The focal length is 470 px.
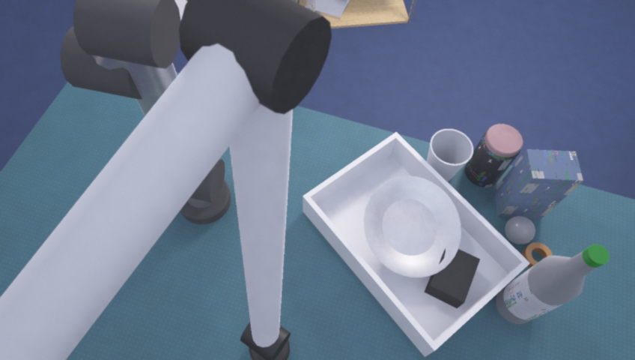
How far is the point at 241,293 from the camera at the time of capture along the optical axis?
3.063 ft

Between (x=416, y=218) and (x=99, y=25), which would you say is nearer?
(x=99, y=25)

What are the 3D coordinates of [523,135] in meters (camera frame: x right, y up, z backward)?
(0.906, 0.196, -2.059)

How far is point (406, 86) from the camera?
2.169m

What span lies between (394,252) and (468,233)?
0.194 metres

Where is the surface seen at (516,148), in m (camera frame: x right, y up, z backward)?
(0.400, 0.064, -0.944)

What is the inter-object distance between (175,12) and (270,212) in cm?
34.8

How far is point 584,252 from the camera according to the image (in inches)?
27.02

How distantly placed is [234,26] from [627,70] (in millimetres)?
2577

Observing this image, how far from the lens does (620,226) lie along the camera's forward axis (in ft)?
3.371

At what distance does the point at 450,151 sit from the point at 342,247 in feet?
1.130

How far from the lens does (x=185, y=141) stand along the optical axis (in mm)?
231

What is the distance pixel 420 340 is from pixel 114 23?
27.71 inches

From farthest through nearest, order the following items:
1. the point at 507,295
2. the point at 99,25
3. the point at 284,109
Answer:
the point at 507,295
the point at 99,25
the point at 284,109

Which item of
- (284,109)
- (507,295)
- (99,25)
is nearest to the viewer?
(284,109)

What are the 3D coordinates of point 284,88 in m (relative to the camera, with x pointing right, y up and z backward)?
(-0.017, 0.048, -0.245)

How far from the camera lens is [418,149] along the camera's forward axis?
43.59 inches

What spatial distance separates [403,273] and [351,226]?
0.529 ft

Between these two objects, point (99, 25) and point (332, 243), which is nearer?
point (99, 25)

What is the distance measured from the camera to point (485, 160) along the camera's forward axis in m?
0.978

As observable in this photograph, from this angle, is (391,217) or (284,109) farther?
(391,217)

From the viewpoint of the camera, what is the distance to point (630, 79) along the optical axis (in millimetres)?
2229

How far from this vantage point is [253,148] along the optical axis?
30.4 centimetres
